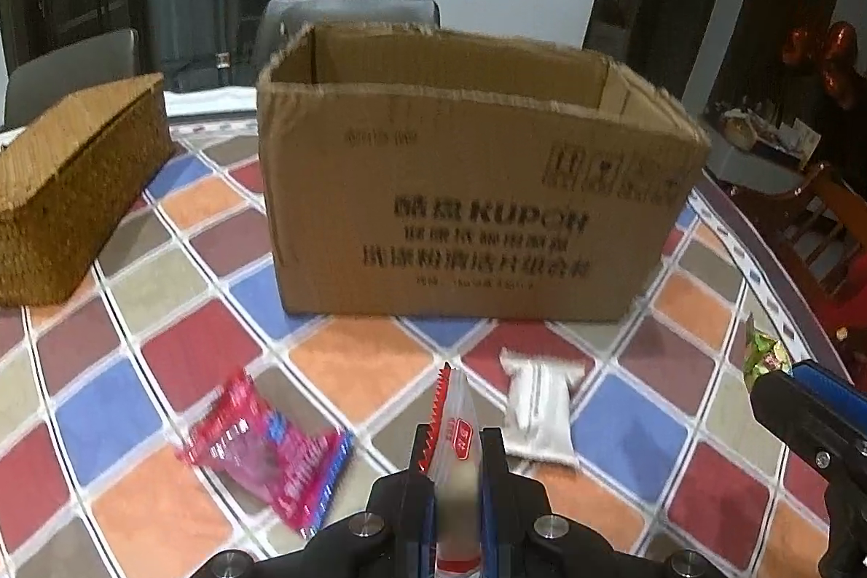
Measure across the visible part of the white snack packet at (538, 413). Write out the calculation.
True span ~ 5.5 cm
Opposite edges: (535, 459), (543, 357)
Span in pixels = sqrt((543 - 535)**2 + (459 - 357)**2) = 102 px
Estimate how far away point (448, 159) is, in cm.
19.7
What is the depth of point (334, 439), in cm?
20.8
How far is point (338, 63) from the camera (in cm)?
27.4
